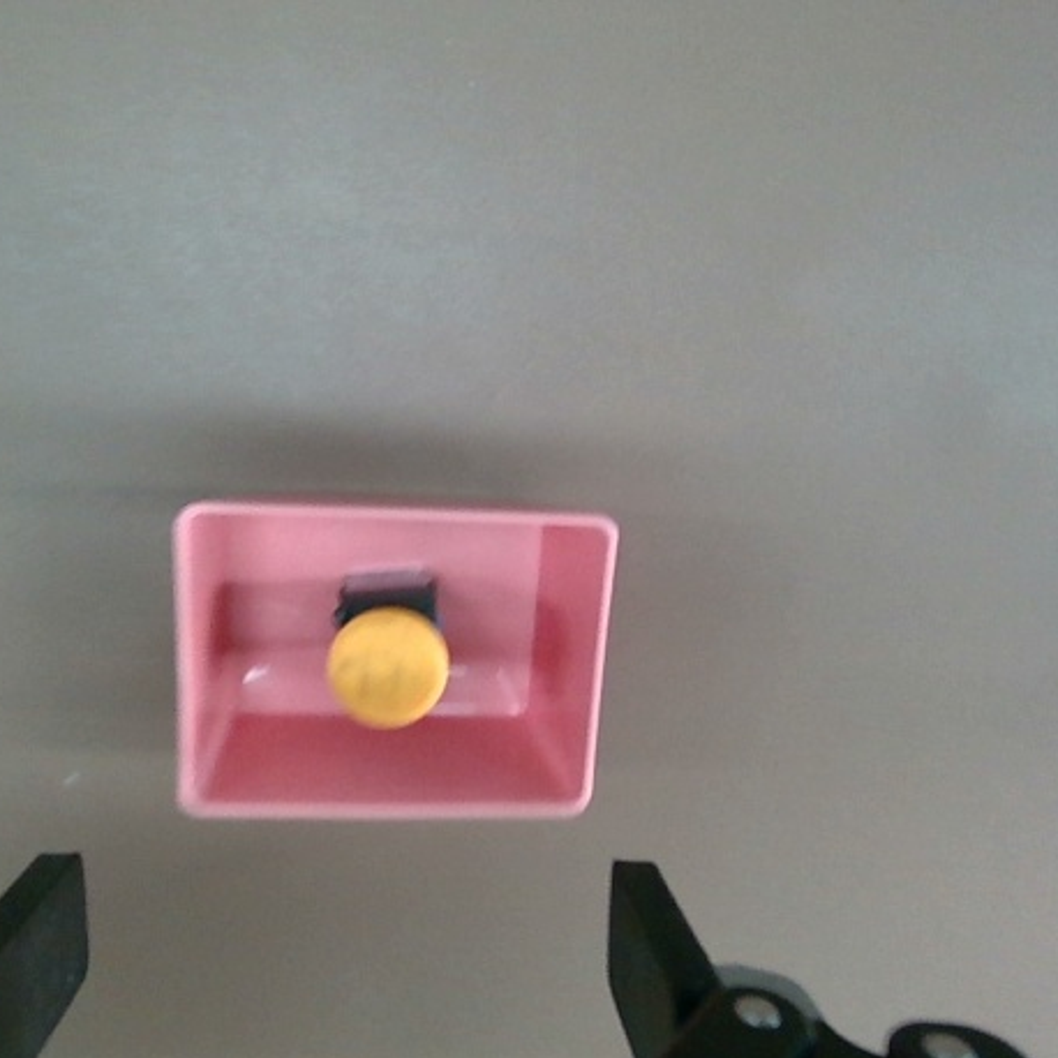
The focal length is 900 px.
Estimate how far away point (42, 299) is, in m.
0.328
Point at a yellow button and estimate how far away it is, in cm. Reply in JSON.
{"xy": [391, 657], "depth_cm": 28.7}
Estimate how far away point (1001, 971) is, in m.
0.438
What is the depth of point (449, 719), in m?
0.374
